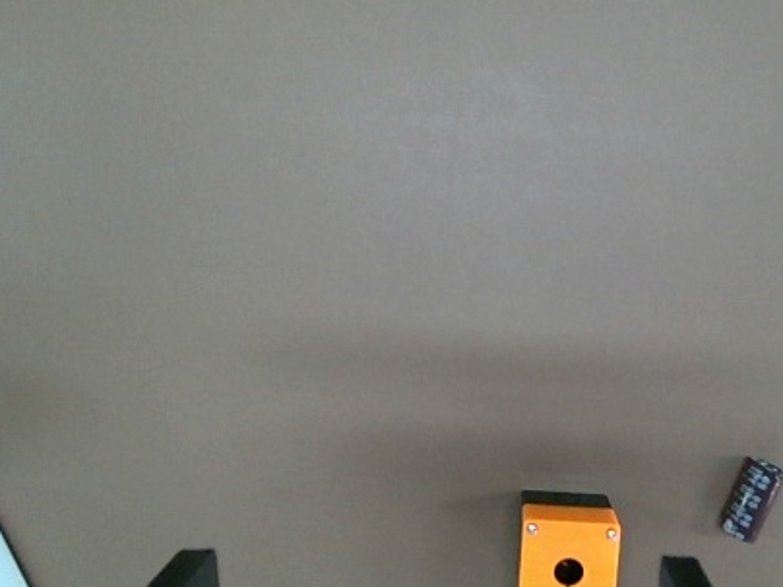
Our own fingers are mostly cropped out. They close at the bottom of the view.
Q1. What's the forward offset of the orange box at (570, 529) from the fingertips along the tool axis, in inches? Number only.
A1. 14.8

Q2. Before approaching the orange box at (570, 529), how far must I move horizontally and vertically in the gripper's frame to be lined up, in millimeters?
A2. right 70 and down 155

